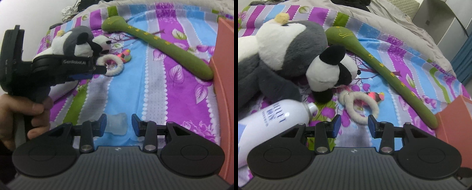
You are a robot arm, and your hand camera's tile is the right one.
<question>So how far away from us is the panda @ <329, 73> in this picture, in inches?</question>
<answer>6.2 in</answer>
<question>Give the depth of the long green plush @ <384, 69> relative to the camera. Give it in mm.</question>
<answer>275 mm</answer>
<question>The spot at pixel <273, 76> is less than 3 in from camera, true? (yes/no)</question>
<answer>no</answer>
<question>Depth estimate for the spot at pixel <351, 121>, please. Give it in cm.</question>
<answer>18.4 cm</answer>
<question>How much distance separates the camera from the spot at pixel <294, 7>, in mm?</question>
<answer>282 mm</answer>
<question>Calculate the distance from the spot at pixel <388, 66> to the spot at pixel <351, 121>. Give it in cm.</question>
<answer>22.1 cm</answer>
